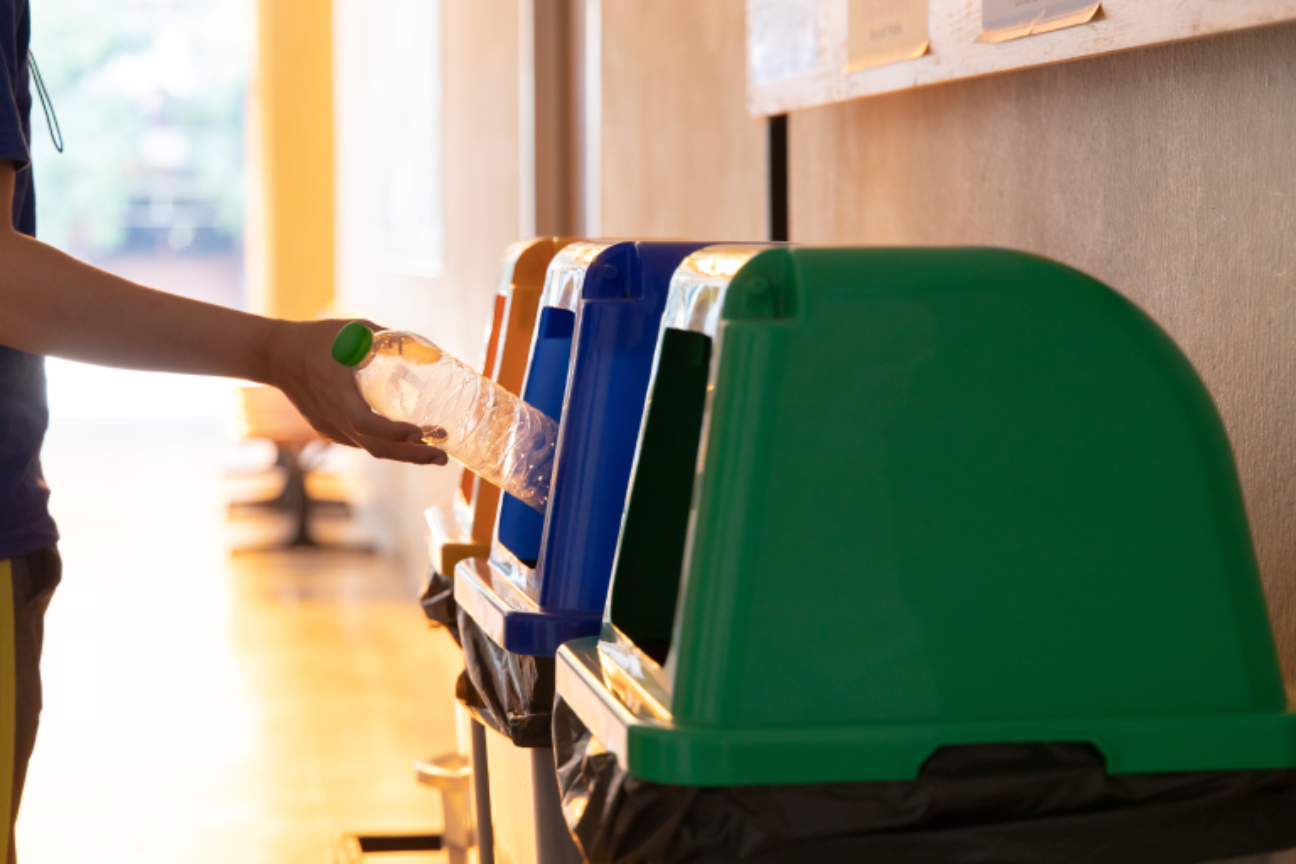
Input: real length of the plastic water bottle at <453, 409>? I need it in m.
Output: 0.22 metres.
Input: Can you tell how far the bin opening slot at <660, 496> is from the camera? I need it in m.
Output: 1.54 metres.
Input: Could you tell me the width of the plastic water bottle at <453, 409>? I need it in m.
Output: 0.07 metres.
Input: Camera-wise, the blue recycling bin at <589, 448> or the plastic water bottle at <453, 409>, which is closer?
Output: The blue recycling bin.
